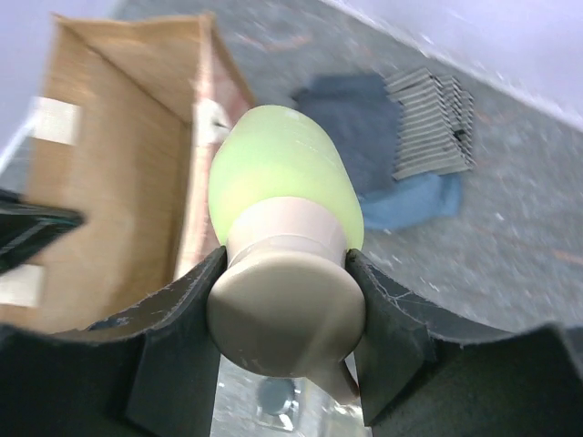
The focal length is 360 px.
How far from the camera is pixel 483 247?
18.88 inches

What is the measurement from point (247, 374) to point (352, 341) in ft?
1.457

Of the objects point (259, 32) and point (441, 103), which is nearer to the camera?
point (441, 103)

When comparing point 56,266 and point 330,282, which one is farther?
point 56,266

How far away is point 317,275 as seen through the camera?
0.100 meters

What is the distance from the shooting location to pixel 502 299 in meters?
0.466

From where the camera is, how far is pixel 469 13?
45.1 centimetres

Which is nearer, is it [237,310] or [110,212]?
[237,310]

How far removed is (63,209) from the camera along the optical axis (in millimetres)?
345

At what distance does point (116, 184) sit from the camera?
0.407 metres

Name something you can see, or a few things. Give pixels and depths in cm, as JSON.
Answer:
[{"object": "open canvas bag", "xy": [118, 182], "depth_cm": 41.0}, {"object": "green bottle", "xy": [282, 173], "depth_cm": 15.1}]

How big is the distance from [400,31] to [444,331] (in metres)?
0.575

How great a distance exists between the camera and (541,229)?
18.53 inches

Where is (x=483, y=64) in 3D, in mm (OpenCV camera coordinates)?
(272, -221, 500)

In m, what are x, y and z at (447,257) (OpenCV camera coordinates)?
(0.214, 0.051, 0.485)

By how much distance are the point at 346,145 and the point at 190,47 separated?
234mm

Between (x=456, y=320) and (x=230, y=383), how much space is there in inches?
19.47

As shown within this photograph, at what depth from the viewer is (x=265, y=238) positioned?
0.122m
